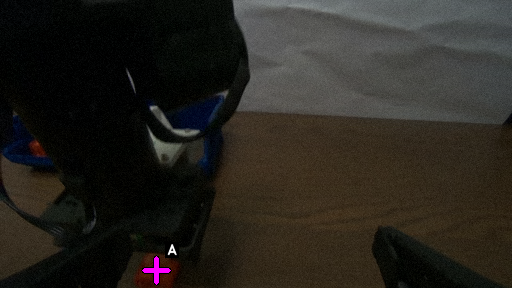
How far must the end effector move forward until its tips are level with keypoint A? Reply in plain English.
8.7 centimeters more.
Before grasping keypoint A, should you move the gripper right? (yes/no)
no
